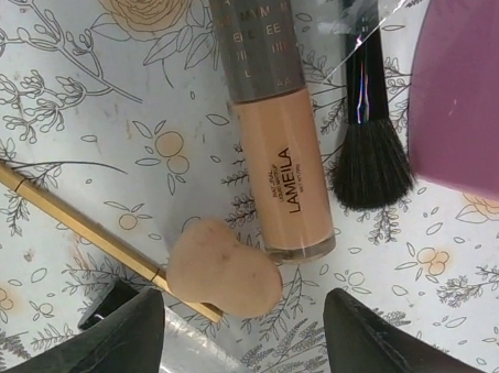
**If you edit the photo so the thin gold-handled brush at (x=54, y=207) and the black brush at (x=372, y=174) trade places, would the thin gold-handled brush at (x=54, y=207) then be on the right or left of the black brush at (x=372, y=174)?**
right

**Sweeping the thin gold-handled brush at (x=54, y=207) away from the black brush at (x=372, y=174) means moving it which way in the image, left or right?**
left

